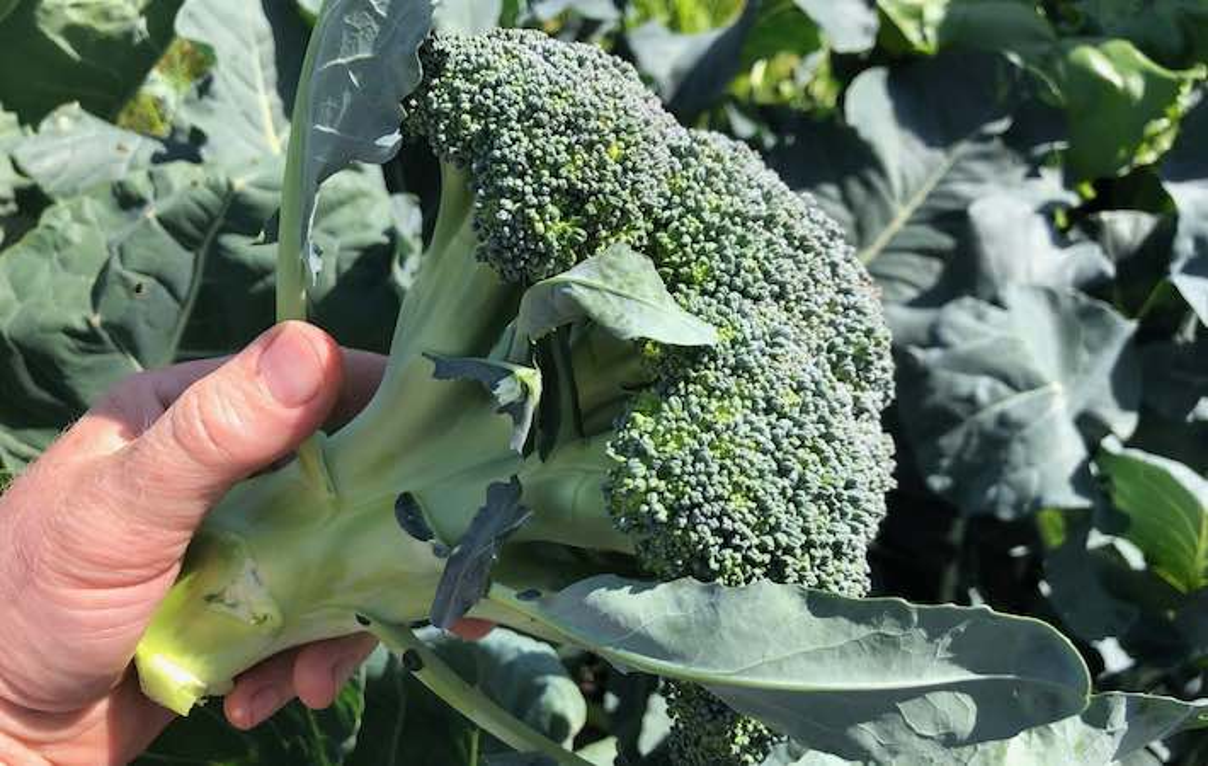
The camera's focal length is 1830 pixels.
**Does the small leaf on stalk near (613, 302) measure wider than 4 cm across? True or false?**
false

**How much length does the broccoli crown near (729, 261) have? I need it in centimeters. A rough figure will do.**
15

**the small leaf on stalk near (613, 302) or the broccoli stalk near (371, 492) nearer to camera**
small leaf on stalk

**Work out how long the small leaf on stalk near (613, 302) is. I need it in centimeters. A rough figure will do.**
4

**How far does the broccoli crown near (729, 261) lie from the point of view of this shot? I need it in centimeters. A rough figure will do.**
43

